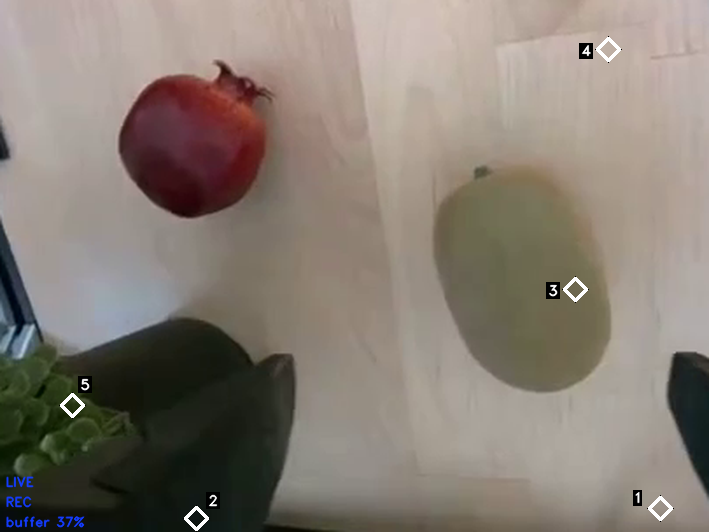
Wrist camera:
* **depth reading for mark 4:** 6.5 inches
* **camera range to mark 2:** 2.9 inches
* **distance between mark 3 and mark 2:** 4.6 inches
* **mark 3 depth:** 6.0 inches
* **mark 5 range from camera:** 5.2 inches
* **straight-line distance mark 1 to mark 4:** 6.7 inches
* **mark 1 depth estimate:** 8.0 inches
